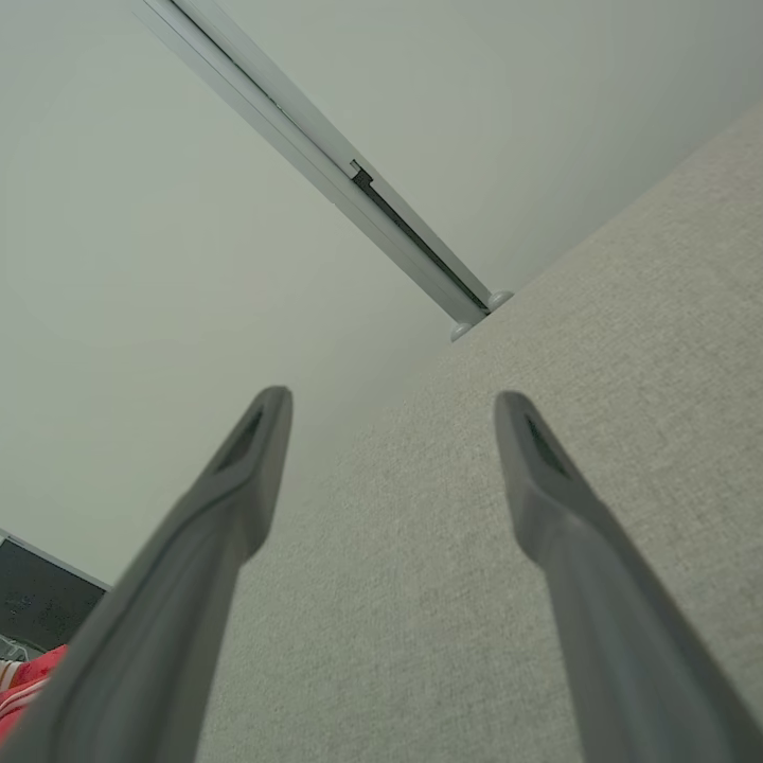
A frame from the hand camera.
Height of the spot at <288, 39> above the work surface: 27 centimeters
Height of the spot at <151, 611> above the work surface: 16 centimeters
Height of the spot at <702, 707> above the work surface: 12 centimeters
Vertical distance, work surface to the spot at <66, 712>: 16 centimeters
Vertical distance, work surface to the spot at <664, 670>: 12 centimeters
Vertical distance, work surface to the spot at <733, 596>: 0 centimeters
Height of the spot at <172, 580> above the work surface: 15 centimeters
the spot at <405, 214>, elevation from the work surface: 4 centimeters
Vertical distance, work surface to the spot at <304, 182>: 15 centimeters
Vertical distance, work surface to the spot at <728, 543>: 0 centimeters
